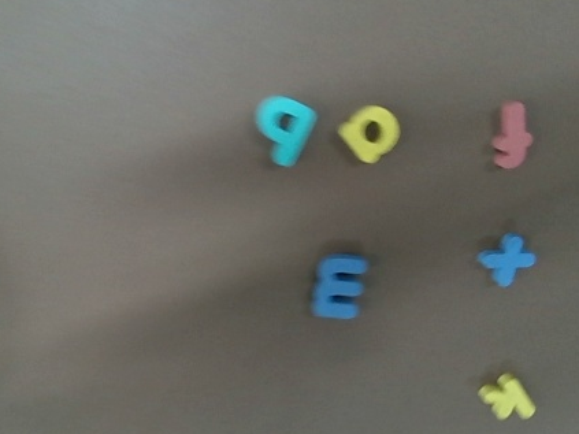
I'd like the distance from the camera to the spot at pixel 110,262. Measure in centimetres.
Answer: ~28.1 cm.
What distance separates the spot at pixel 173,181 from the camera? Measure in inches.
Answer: ~10.8 in.
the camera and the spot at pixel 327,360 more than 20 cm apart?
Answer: Yes.
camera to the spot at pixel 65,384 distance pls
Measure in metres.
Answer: ~0.296 m.
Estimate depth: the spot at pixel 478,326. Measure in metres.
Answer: ~0.323 m.
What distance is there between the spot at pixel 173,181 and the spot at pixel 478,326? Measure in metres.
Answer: ~0.198 m.
